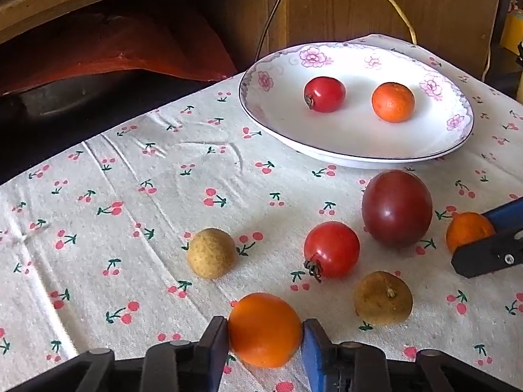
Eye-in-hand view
Find the real distance, not the image one, between the brown longan at (382, 298) and the cherry-print tablecloth at (64, 244).
(a) 15.4 inches
(b) 7.1 inches
b
Compared to 2.1 inches, is the paler longan at (212, 254) wider?
(a) Yes
(b) No
b
What distance is the paler longan at (212, 254) from the camera at?
(a) 6.9 inches
(b) 3.8 inches
(c) 12.8 inches
(d) 2.0 inches
a
